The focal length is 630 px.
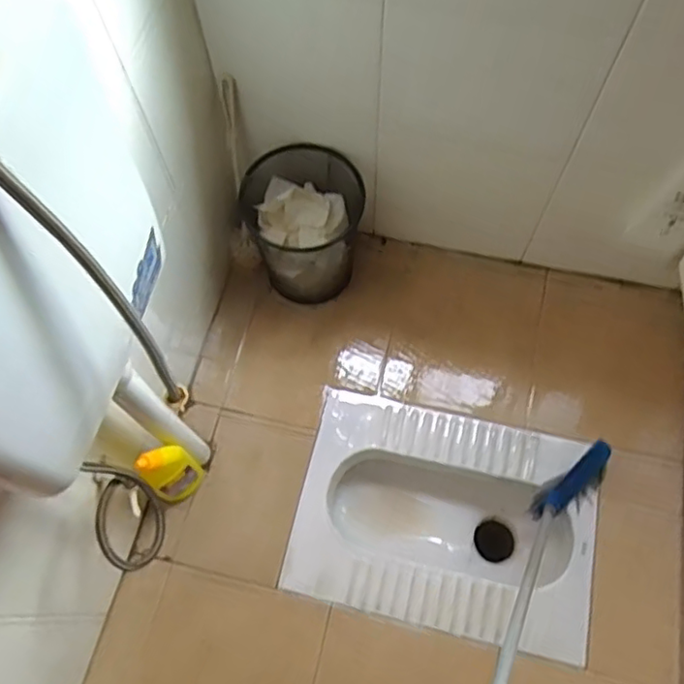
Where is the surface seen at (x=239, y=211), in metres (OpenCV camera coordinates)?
(-0.196, -0.250, 1.200)

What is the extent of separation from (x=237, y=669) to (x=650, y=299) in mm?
1027

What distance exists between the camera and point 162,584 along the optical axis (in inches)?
42.63

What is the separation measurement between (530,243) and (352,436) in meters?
0.52

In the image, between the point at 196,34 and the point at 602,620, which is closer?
the point at 196,34

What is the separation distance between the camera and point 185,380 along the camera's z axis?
3.964 ft

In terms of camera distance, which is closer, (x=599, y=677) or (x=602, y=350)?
(x=599, y=677)

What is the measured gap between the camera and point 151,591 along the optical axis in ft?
3.53

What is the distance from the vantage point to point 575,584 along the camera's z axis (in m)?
1.08

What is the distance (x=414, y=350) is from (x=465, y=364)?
0.346 ft

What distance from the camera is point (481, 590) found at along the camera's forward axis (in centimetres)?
106.8

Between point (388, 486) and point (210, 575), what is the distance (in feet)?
1.29

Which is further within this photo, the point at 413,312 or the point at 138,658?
the point at 413,312

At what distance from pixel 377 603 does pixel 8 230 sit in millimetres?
866

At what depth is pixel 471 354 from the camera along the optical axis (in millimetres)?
1254

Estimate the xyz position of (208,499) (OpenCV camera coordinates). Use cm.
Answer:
(-24.3, 28.7, 114.0)

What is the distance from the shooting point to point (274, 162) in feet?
3.75

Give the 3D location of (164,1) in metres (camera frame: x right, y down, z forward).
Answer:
(-0.236, -0.452, 0.830)

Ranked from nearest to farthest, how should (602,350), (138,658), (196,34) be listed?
(196,34), (138,658), (602,350)

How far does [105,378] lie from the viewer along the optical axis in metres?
0.65

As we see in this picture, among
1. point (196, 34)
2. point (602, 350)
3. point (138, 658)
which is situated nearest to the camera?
point (196, 34)

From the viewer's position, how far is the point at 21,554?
0.79 meters

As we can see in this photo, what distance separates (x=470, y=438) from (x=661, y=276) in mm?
459
